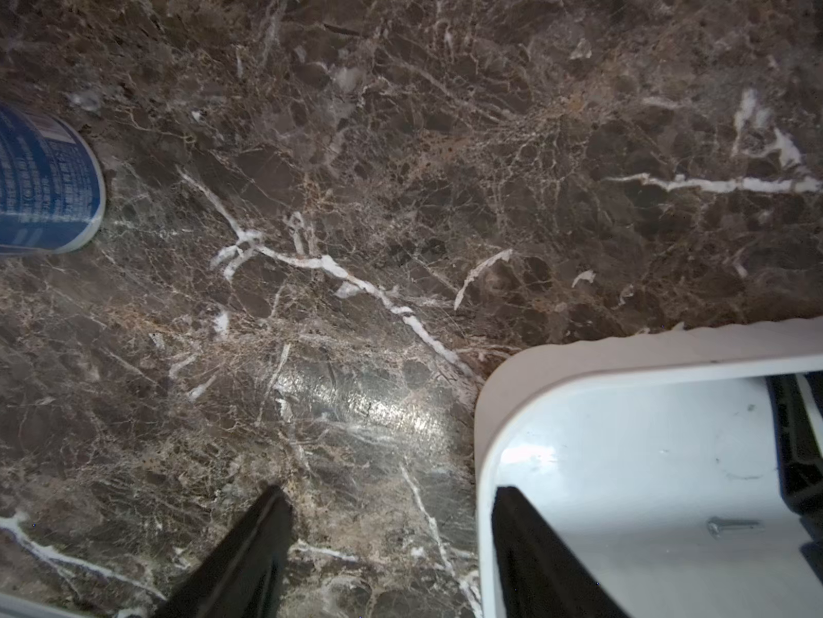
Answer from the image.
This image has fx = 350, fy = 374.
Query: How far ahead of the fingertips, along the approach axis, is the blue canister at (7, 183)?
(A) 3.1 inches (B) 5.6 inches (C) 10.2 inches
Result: A
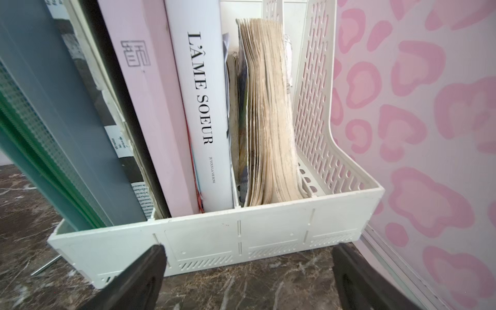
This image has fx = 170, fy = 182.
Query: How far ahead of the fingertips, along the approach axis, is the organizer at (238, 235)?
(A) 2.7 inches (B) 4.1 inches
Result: A
